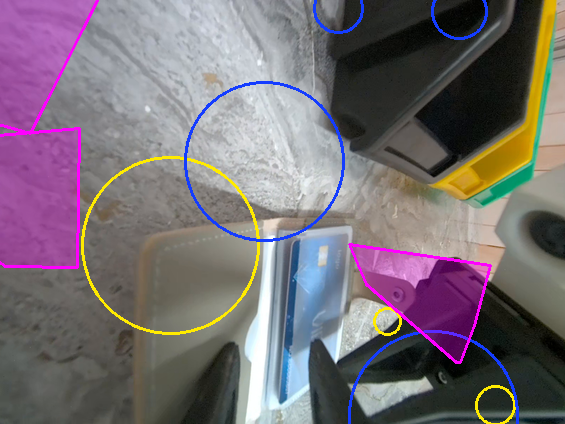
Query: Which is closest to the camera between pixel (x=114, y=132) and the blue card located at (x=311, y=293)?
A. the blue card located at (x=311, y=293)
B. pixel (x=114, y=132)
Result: B. pixel (x=114, y=132)
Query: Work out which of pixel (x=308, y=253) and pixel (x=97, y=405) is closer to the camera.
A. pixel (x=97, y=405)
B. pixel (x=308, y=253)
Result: A. pixel (x=97, y=405)
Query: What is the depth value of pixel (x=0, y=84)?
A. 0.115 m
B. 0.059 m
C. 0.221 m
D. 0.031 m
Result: B. 0.059 m
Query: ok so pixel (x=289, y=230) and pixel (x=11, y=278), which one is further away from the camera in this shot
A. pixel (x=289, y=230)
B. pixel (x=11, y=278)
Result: A. pixel (x=289, y=230)
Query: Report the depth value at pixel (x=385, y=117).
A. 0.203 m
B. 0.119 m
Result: B. 0.119 m
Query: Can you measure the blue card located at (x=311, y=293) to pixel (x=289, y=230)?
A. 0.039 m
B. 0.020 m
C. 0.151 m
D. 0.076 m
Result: A. 0.039 m
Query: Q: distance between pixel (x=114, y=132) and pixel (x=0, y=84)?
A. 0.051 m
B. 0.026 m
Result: B. 0.026 m
